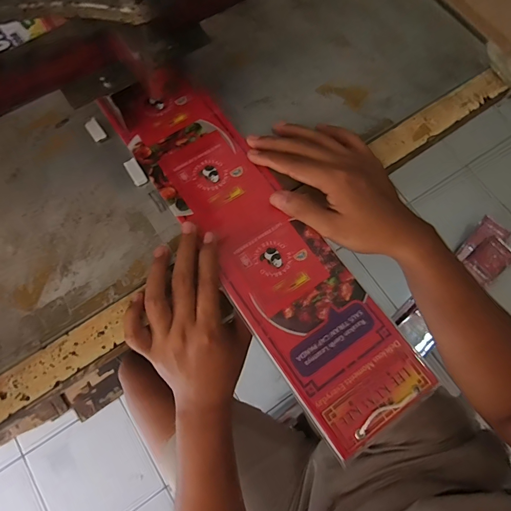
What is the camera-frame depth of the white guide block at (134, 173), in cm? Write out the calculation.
Opposite edges: (128, 160), (143, 185)
Real size across the line of sight ≈ 2.9 cm
Size in pixels = √((143 - 128)² + (185 - 160)²) = 29 px
Focal length ≈ 370 px
Distance from the camera = focal length × real size / size in pixels = 370 × 2.9 / 29 = 37.0 cm
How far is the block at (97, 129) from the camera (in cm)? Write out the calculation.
Opposite edges: (88, 120), (103, 141)
Real size across the line of sight ≈ 2.6 cm
Size in pixels = √((103 - 88)² + (141 - 120)²) = 26 px
Distance from the camera = focal length × real size / size in pixels = 370 × 2.6 / 26 = 37.0 cm
